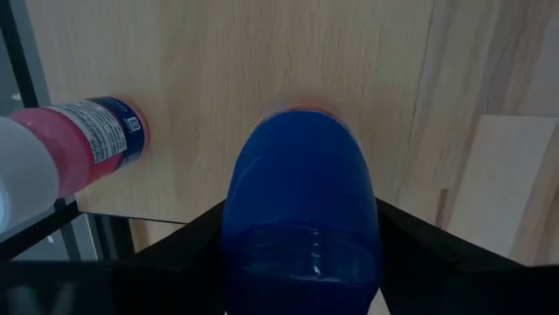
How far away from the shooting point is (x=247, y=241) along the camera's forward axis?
6.7cm

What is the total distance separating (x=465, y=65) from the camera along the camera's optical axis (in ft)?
0.535

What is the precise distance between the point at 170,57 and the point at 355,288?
0.432 feet

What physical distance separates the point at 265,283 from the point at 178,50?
4.67 inches

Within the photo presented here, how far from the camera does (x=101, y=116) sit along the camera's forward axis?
0.424ft

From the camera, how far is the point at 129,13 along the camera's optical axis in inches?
5.34

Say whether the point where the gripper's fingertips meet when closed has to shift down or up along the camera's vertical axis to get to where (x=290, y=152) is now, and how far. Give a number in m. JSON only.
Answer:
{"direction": "up", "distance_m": 0.021}

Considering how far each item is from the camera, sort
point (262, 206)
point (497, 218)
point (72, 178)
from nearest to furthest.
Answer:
point (262, 206) < point (72, 178) < point (497, 218)

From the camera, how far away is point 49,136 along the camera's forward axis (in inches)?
4.07

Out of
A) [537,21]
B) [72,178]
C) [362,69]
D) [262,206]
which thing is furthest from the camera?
[537,21]

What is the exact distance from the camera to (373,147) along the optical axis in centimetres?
14.2

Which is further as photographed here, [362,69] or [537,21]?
[537,21]

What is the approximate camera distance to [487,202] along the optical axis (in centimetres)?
18.8

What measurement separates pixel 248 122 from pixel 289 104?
0.077ft

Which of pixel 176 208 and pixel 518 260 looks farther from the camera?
pixel 518 260

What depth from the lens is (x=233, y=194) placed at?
74 millimetres

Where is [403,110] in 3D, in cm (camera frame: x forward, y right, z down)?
(13.5, 5.9, -2.4)

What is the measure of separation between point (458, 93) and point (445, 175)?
53mm

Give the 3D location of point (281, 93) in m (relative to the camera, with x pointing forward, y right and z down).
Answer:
(0.139, 0.000, -0.033)

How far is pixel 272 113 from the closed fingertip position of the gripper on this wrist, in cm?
5.6

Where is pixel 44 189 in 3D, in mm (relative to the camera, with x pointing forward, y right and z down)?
(96, -81, 10)

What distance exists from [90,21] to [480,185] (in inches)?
9.73

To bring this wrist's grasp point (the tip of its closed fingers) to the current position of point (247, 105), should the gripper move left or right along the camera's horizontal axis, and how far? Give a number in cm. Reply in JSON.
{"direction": "left", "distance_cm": 2.7}

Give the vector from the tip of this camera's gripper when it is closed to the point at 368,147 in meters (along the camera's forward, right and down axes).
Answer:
(0.033, 0.034, -0.026)

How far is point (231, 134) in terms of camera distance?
150 mm

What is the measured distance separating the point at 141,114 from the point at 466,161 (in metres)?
0.199

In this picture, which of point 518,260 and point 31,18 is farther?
point 518,260
